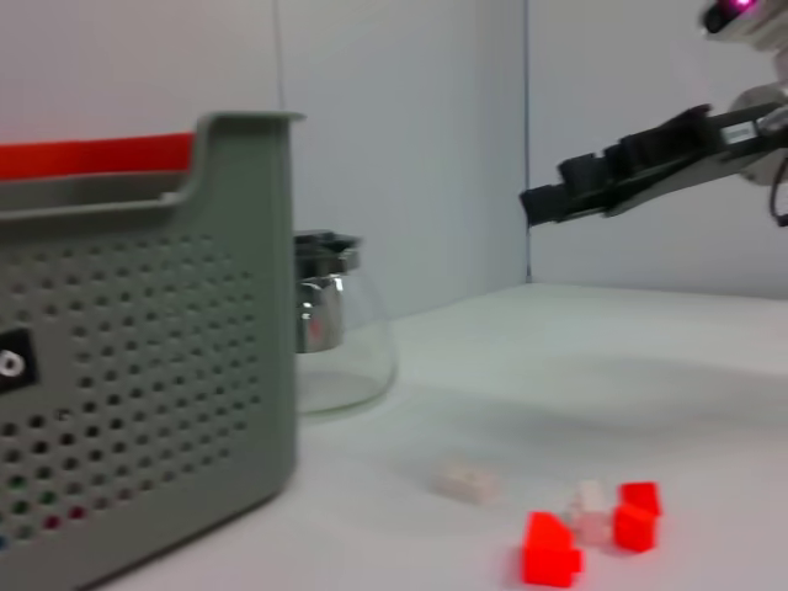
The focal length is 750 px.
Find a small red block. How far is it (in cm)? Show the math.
Pixel: (633, 523)
Edge pixels: (633, 550), (635, 506)
Size in the image = sqrt((635 - 633)^2 + (550 - 506)^2) = 44 px
Actual size ≈ 1.9 cm
Depth = focal length * actual size / size in the image = 750 * 1.9 / 44 = 32.4 cm
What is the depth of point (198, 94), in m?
0.620
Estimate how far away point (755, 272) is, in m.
0.820
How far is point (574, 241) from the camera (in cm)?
94.8
